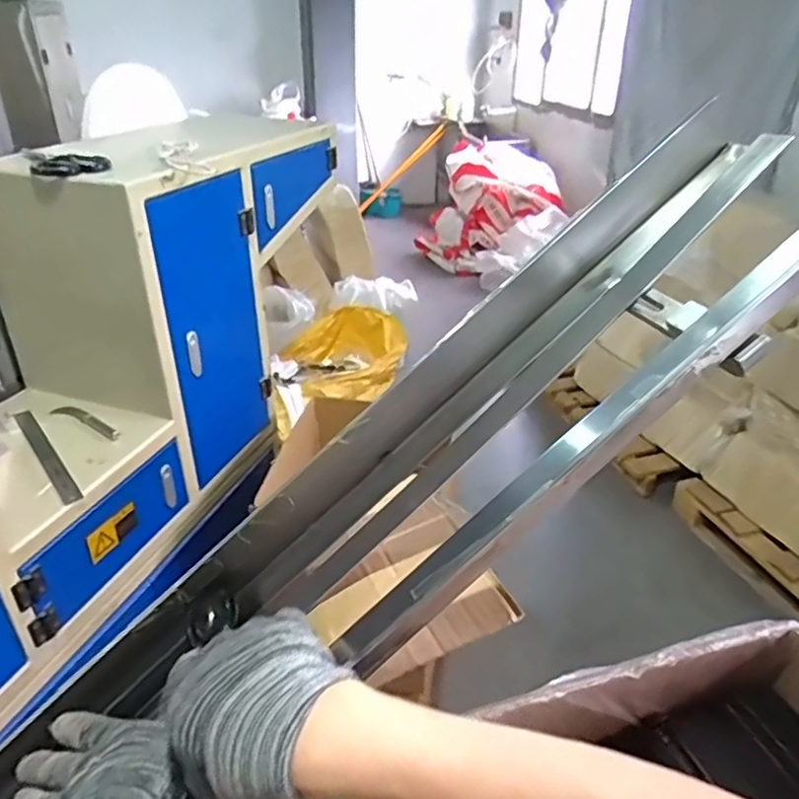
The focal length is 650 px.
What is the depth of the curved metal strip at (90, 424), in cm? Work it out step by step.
Edges: (57, 407), (120, 435)
Real size ≈ 12.5 cm
Apparent size = sqrt((120 - 57)^2 + (435 - 407)^2) = 69 px
Depth = focal length * real size / apparent size = 650 * 12.5 / 69 = 117.8 cm
